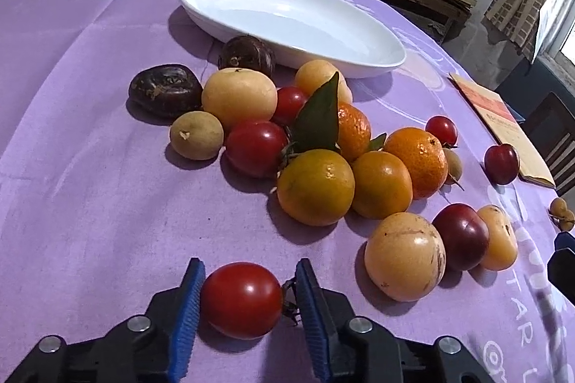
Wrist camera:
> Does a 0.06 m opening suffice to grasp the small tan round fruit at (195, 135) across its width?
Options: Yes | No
Yes
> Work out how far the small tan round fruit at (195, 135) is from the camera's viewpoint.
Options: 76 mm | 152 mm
152 mm
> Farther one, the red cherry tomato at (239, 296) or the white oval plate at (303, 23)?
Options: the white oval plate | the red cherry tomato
the white oval plate
